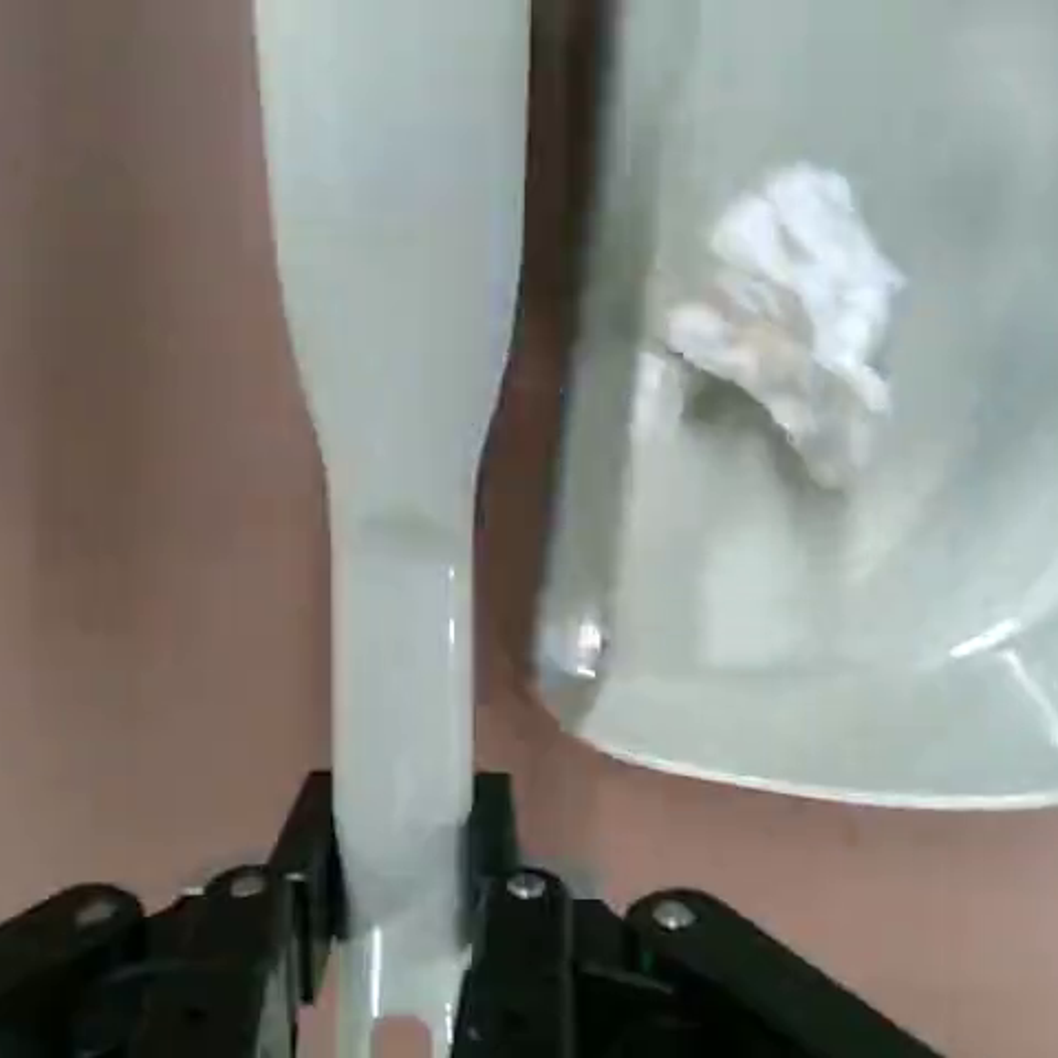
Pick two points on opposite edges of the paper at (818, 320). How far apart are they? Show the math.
Physical size ≈ 5.0 cm
Opposite edges: (712, 224), (887, 382)
Size in the image = √((887 - 712)² + (382 - 224)²) = 236 px
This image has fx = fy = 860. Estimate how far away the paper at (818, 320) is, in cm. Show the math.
Depth = focal length × physical size / size in the image = 860 × 5.0 / 236 = 18.2 cm
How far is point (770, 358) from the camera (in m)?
0.18
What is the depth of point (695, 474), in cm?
19.0
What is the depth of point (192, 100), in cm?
20.3
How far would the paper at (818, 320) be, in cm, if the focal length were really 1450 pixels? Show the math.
Depth = focal length × physical size / size in the image = 1450 × 5.0 / 236 = 30.7 cm
